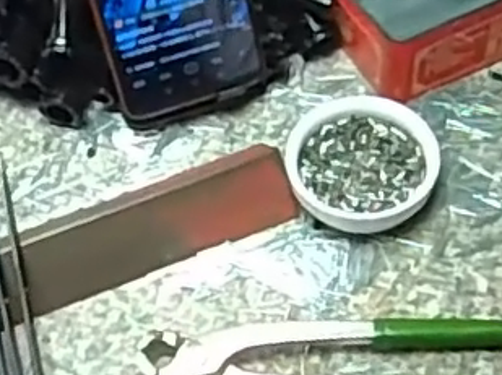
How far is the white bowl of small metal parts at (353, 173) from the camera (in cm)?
44.6
